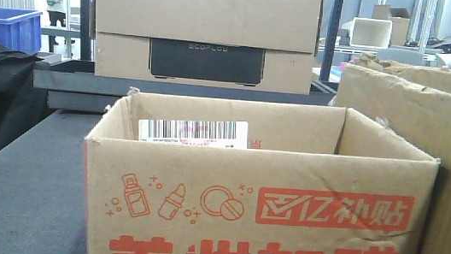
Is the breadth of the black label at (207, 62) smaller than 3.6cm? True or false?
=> false
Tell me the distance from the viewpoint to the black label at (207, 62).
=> about 90.7cm
